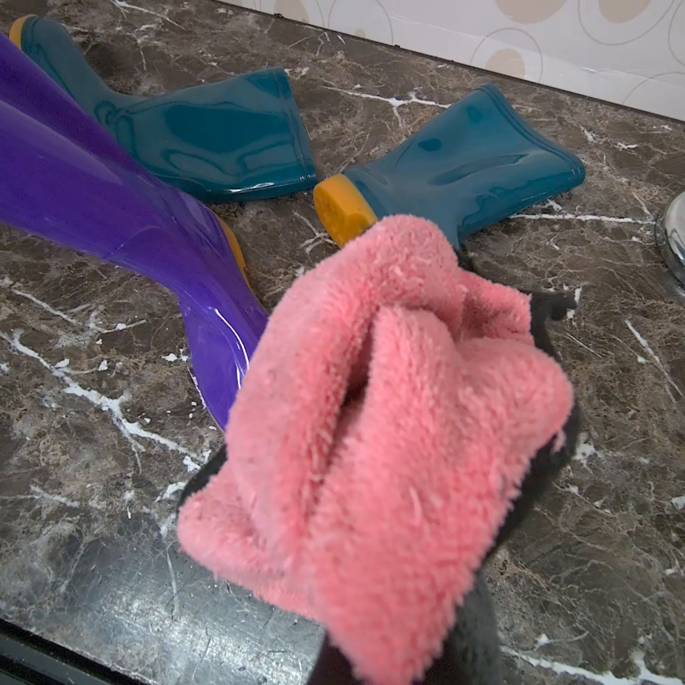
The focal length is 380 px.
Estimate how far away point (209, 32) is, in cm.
54.8
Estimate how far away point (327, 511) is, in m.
0.064
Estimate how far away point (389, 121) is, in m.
0.496
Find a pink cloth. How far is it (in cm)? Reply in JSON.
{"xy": [403, 398], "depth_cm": 6.9}
